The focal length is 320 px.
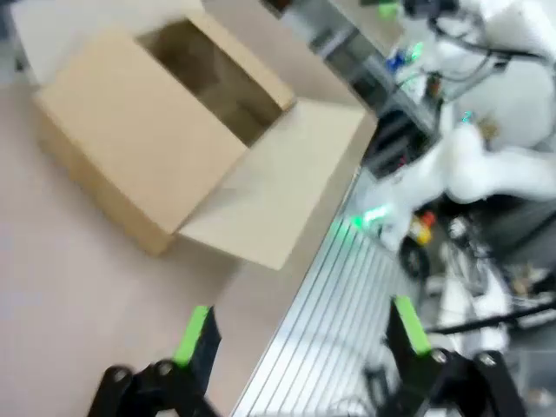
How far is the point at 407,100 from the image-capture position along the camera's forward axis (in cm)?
157.2

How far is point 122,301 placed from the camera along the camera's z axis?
352 mm

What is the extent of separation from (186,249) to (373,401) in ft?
1.991

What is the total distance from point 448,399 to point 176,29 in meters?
0.587

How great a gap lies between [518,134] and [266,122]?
9.633ft

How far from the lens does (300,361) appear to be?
616 millimetres

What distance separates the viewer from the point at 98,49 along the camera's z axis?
0.290 m

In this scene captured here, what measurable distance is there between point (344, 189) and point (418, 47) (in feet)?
5.204

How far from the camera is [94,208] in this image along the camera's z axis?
1.221 ft

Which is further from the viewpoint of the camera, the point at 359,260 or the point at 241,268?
the point at 359,260

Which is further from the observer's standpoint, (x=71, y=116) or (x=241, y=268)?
(x=241, y=268)

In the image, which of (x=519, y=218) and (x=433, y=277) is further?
(x=519, y=218)

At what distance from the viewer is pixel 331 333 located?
27.10 inches

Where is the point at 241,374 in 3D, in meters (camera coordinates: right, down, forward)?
(-0.052, 0.227, 0.402)

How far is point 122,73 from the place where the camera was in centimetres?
30.0

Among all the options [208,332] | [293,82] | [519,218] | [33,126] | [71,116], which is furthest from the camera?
[519,218]

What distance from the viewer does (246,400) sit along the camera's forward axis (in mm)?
518

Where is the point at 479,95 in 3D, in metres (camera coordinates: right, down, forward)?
(1.978, -1.156, 2.486)

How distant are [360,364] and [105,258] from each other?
626 millimetres

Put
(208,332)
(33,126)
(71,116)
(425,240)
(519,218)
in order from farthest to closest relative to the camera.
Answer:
(519,218)
(425,240)
(33,126)
(71,116)
(208,332)

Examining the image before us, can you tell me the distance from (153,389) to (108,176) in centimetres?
27.6

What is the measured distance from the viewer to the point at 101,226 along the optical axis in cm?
37.0

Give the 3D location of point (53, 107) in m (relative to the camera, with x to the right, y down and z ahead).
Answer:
(-0.254, -0.120, 0.278)
